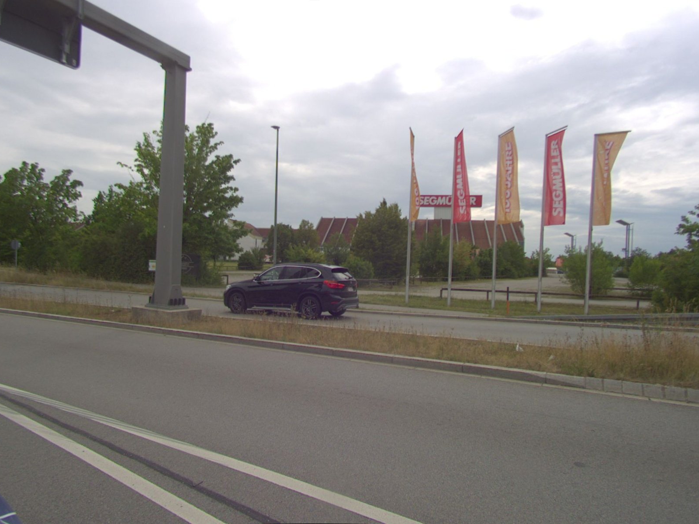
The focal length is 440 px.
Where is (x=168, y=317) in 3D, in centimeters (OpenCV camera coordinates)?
(-424, 127, 990)

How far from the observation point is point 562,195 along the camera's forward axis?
1958cm

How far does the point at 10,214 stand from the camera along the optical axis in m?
31.8

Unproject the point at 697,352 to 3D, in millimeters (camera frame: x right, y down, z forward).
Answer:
(4208, 1070, 5624)

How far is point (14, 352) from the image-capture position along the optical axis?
710cm

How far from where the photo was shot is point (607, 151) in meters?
19.6

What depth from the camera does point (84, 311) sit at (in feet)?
42.0

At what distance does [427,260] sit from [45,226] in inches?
1894

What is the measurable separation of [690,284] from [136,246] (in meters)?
29.0

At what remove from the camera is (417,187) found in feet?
65.9

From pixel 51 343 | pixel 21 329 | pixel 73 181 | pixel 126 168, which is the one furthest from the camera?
pixel 73 181

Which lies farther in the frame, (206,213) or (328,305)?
(206,213)

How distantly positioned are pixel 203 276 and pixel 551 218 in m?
20.2

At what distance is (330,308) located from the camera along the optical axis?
1184 cm

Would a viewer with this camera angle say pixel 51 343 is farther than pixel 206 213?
No

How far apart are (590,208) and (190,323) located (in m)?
18.2

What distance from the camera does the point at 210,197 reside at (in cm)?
2532

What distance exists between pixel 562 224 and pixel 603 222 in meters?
1.53

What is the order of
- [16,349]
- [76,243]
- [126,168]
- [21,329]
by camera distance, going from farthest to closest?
[76,243] > [126,168] > [21,329] > [16,349]

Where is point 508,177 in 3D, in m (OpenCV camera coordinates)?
(7.09, -3.70, 20.15)

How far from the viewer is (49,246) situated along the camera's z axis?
106 ft

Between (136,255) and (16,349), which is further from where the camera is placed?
(136,255)

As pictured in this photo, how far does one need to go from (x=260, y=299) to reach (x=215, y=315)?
1382 mm
